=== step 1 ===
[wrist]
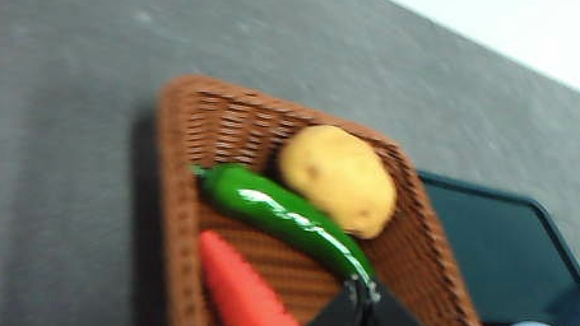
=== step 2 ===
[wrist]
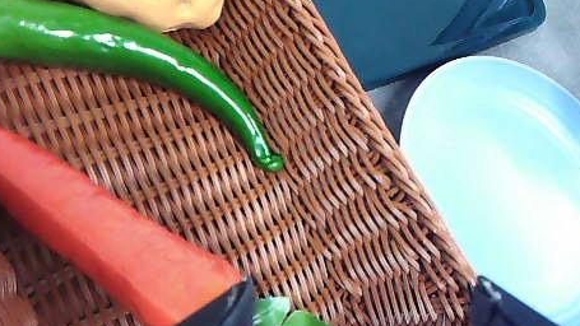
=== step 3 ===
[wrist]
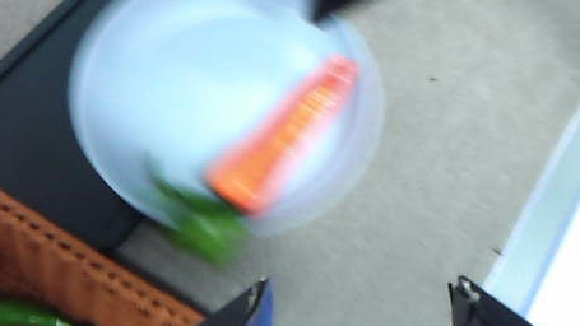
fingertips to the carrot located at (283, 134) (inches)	12
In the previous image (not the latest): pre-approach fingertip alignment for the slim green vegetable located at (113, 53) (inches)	left by 4, up by 1
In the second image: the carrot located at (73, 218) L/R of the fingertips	left
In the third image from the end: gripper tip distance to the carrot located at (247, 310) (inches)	8
